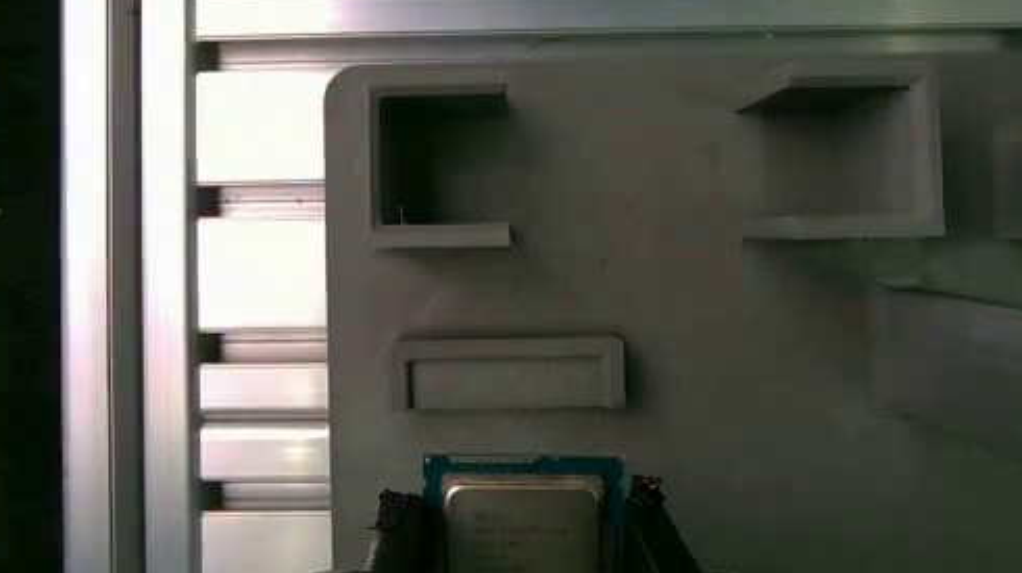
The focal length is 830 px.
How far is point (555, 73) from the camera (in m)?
0.217
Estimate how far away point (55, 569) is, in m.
1.028
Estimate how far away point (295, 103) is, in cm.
22.5
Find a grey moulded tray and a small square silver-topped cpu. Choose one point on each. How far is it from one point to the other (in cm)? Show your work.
Grey moulded tray: at (843, 130), depth ≈ 21.0 cm
Small square silver-topped cpu: at (524, 534), depth ≈ 14.7 cm
Difference across the image ≈ 11.5 cm
Depth difference = 21.0 - 14.7 = 6.3 cm
Straight-line distance = sqrt(difference across the image^2 + depth difference^2) = sqrt(11.5^2 + 6.3^2) = 13.1 cm
